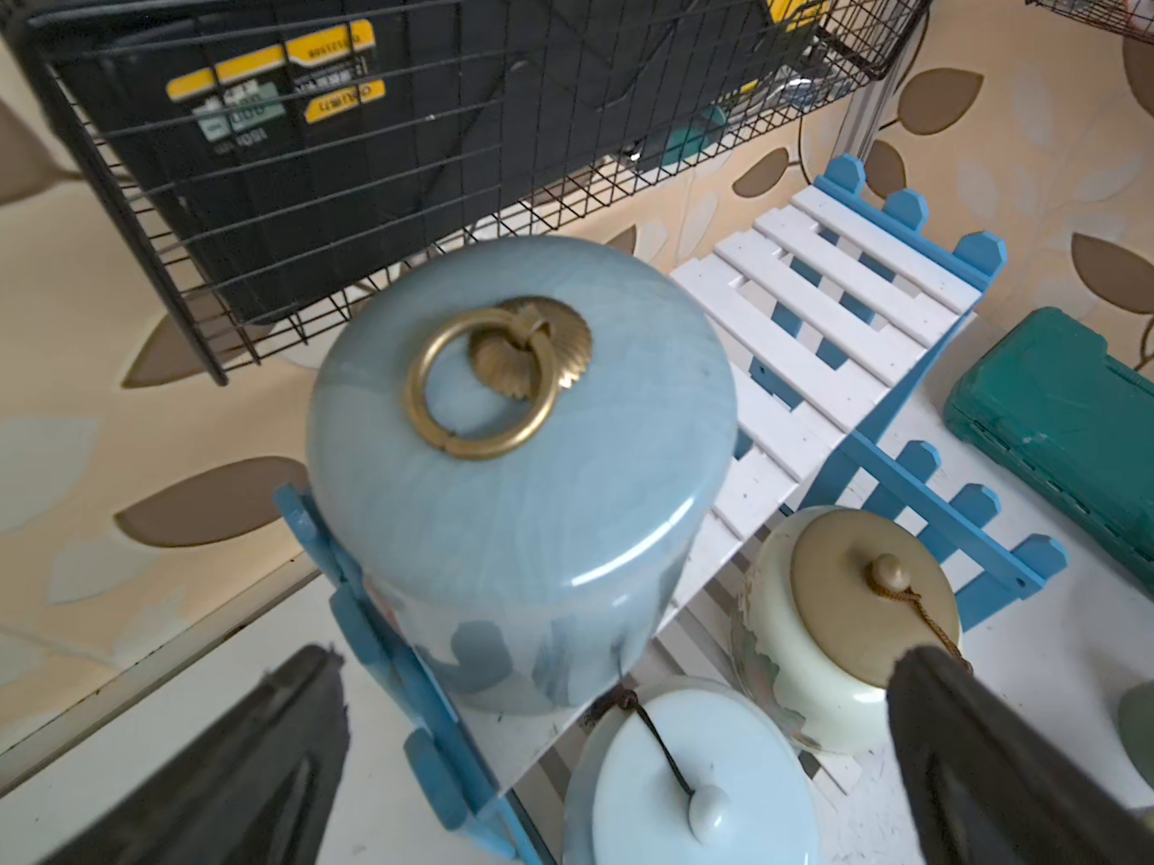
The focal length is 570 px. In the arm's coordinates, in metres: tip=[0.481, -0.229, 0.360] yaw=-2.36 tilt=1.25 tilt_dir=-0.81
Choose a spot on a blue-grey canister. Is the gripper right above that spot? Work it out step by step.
Blue-grey canister: pixel (515, 479)
Going straight down, the gripper lands at: (592, 841)
Error right in the image ≈ -0.018 m
Error up in the image ≈ 0.018 m
Image right, in the arm's axes = (cos(yaw), sin(yaw)) = (cos(-2.36), sin(-2.36)) = (-0.710, -0.704)
Image up, in the arm's axes = (-sin(yaw), cos(yaw)) = (0.704, -0.710)
Move = error right × image right + error up × image up = -0.018 × (-0.710, -0.704) + 0.018 × (0.704, -0.710) = (0.025, 0.000) m
Goal = tip + move = (0.481, -0.229) + (0.025, 0.000) = (0.506, -0.229) m
Distance to move = √(0.025² + 0.000²) = 0.025 m
Lined up (within 0.02 m)? 0.025 ≥ 0.02, so no
